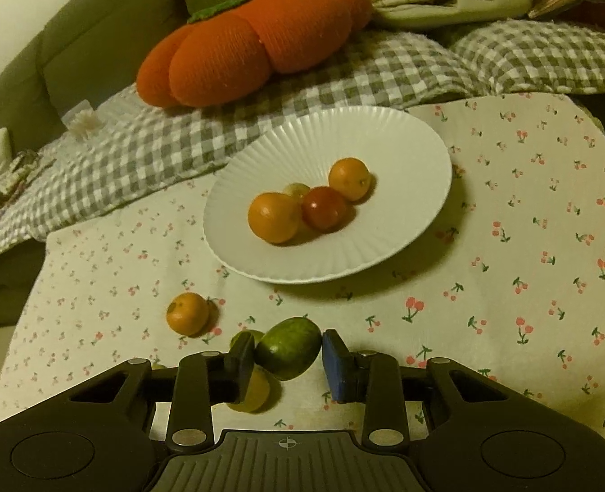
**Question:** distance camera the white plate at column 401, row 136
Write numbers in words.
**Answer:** Two hundred eighty-four millimetres.

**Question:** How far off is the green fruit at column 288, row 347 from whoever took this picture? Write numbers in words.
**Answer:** One hundred twenty-seven millimetres.

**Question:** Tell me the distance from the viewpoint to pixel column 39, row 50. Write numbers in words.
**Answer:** Seven hundred sixty-seven millimetres.

